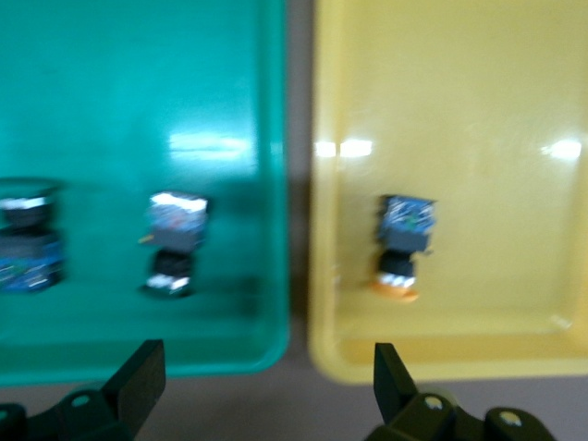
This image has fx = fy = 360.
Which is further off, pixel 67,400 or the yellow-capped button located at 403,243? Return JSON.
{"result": "yellow-capped button located at 403,243"}
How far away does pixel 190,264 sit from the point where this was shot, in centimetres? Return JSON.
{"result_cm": 26.4}
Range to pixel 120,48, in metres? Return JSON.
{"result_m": 0.256}
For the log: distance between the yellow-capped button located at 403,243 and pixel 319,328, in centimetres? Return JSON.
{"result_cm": 9.0}
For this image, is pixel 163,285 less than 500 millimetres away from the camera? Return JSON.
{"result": true}
